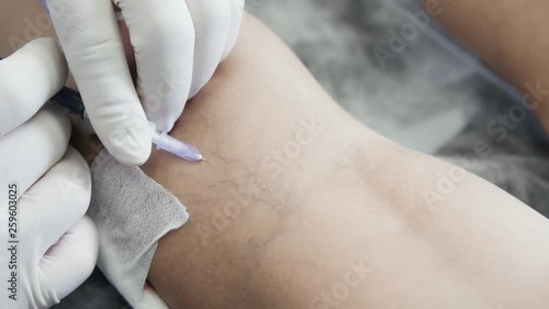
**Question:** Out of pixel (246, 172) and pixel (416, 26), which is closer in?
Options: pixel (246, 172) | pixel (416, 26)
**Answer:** pixel (246, 172)

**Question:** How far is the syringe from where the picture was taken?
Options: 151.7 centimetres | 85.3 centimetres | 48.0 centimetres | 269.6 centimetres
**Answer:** 48.0 centimetres

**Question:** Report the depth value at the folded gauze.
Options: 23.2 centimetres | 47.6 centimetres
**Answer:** 47.6 centimetres

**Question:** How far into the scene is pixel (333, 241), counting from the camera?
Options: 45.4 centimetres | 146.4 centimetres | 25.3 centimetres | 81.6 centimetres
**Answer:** 45.4 centimetres

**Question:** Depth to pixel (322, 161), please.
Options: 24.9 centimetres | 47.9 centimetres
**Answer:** 47.9 centimetres

